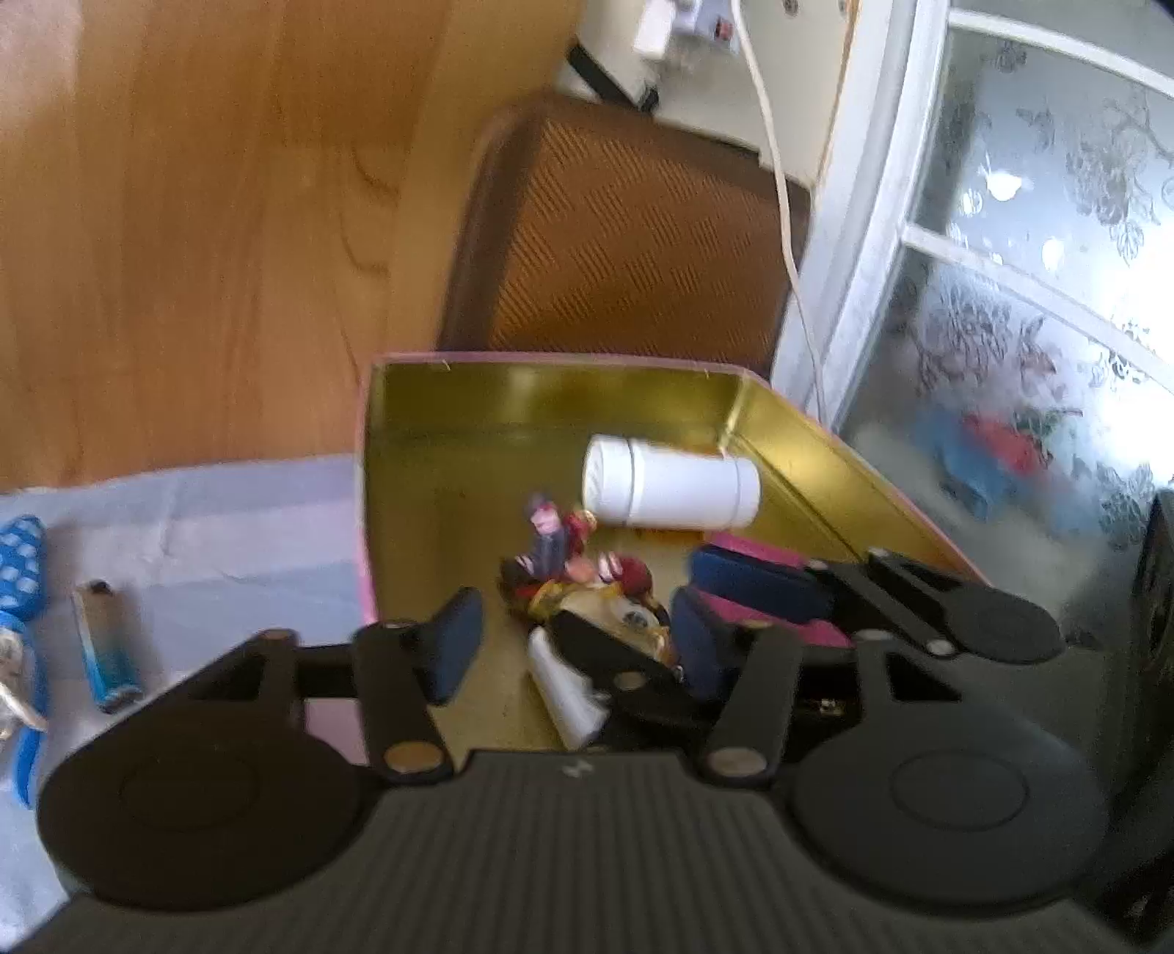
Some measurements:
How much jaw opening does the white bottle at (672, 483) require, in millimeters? About 49 mm.
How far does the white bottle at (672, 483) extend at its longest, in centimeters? 11.3 cm end to end.
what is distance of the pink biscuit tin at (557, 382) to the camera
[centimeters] It's about 39.0 cm away.
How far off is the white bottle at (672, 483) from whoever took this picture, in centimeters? Roughly 31.7 cm.
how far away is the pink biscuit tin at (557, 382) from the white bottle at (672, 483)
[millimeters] About 124 mm.
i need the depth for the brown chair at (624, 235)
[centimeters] The camera is 37.8 cm from the brown chair at (624, 235).
